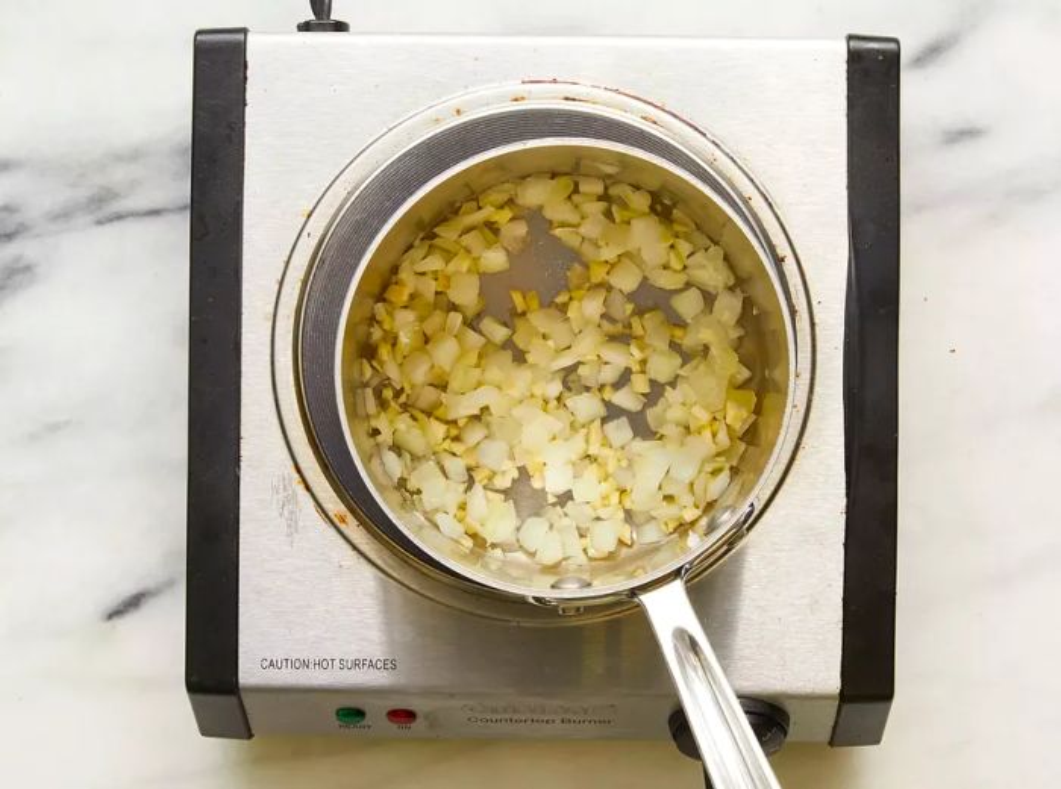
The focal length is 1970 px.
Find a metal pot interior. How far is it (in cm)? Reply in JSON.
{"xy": [546, 282], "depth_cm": 77.3}
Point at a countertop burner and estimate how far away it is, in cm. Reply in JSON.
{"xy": [399, 618], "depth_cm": 75.1}
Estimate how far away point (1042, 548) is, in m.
0.819
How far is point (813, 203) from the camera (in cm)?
75.4
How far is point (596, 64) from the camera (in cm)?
75.4
